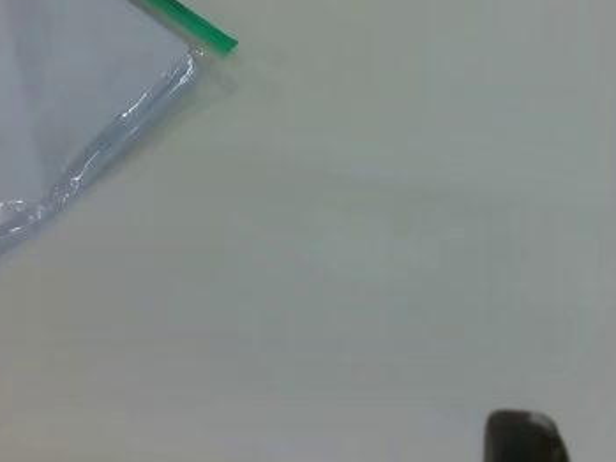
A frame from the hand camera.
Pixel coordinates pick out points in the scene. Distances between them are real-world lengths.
Straight-line distance, the spot at (447, 298) to the spot at (382, 260): 4 centimeters.
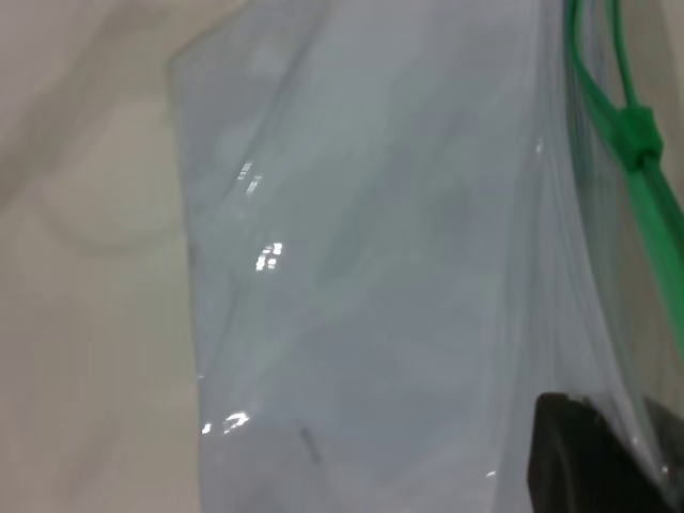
Straight-line distance, the spot at (49, 496) to the spot at (677, 131): 32 centimeters.
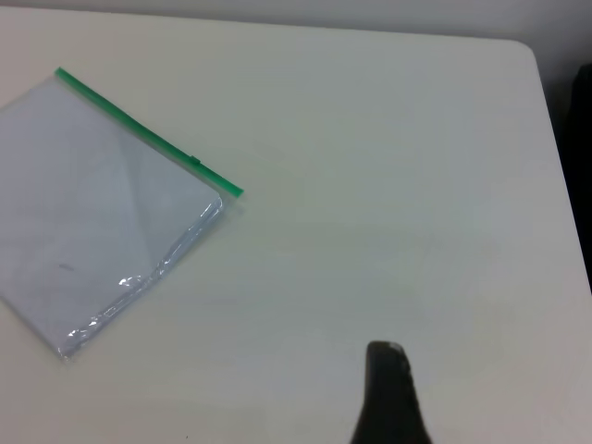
Straight-line distance, the spot at (46, 58) to the spot at (184, 277): 38 centimeters.
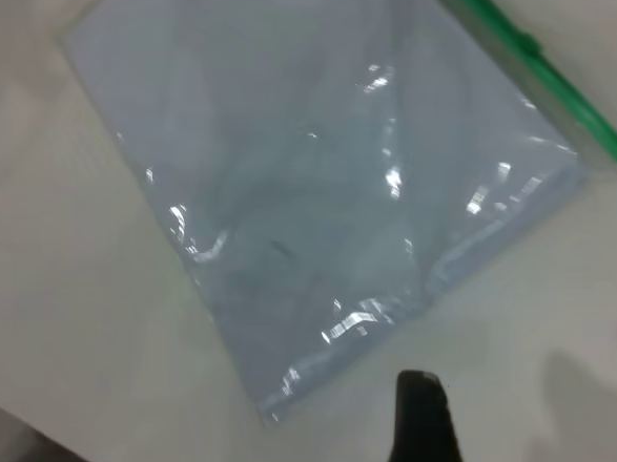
Straight-line distance, the spot at (470, 222) to the spot at (432, 138): 5 centimeters.
